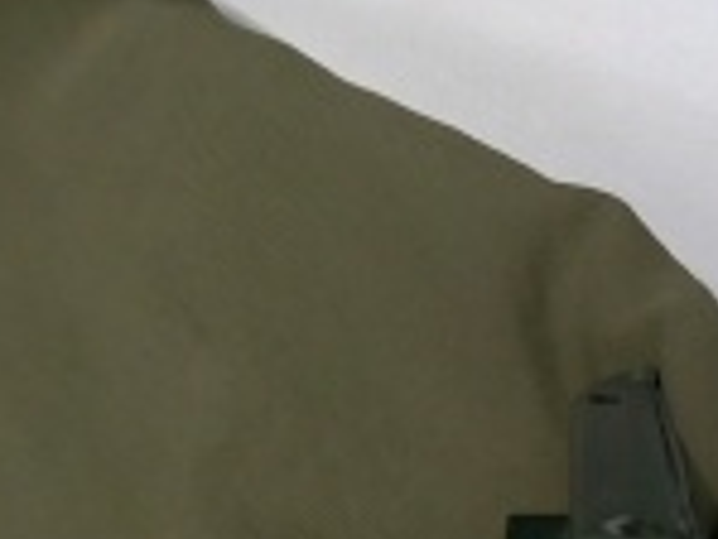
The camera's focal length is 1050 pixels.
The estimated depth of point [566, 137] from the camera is 18.1 centimeters.
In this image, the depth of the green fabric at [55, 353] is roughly 16.2 centimeters.
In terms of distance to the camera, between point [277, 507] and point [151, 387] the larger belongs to point [151, 387].
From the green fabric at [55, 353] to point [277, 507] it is 5.1 centimeters.
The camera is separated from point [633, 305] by 12.9 centimeters.
